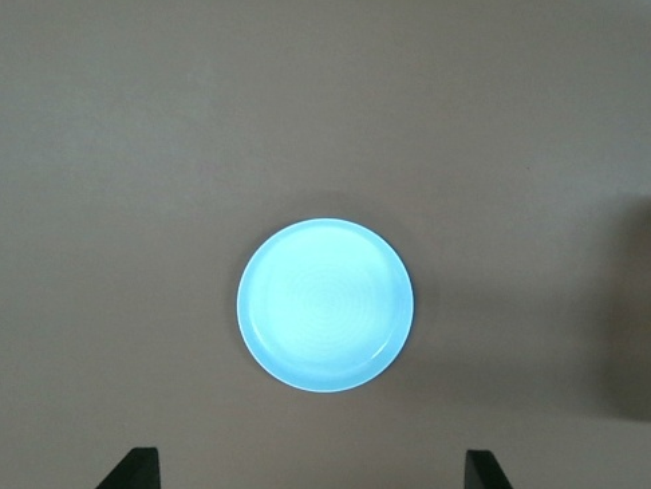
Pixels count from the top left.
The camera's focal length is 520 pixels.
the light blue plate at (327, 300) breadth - 0.186 m
